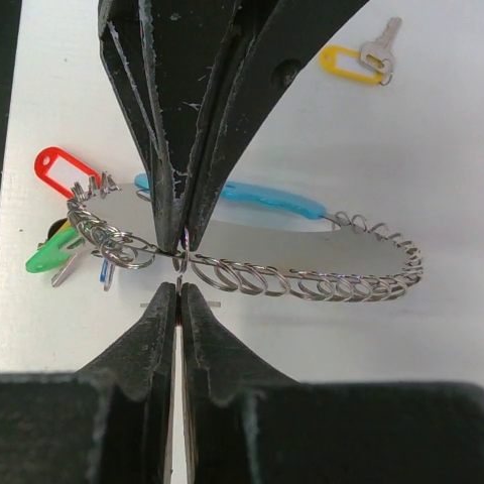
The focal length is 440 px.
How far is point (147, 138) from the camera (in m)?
0.152
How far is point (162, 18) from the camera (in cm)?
8.9
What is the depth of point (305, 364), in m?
0.265
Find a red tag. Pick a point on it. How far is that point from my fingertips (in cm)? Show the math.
Where the fingertips would meet: pixel (177, 292), depth ≈ 14.9 cm
Red tag: pixel (55, 161), depth ≈ 26.6 cm
Ahead = object depth − fingertip depth = 26.6 − 14.9 = 11.7 cm
Right of the fingertips ≈ -7.6 cm
Down from the fingertips ≈ -6.7 cm
Total distance = √(ahead² + right² + down²) = √(11.7² + (-7.6)² + (-6.7)²) = 15.5 cm
